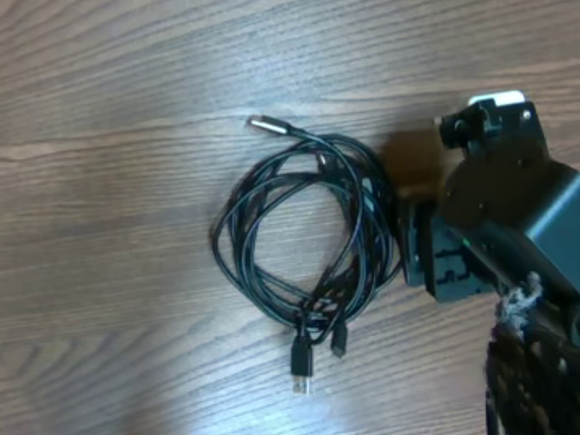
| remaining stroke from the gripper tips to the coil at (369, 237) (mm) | 287 |
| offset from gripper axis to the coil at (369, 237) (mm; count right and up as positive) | [+107, -185] |
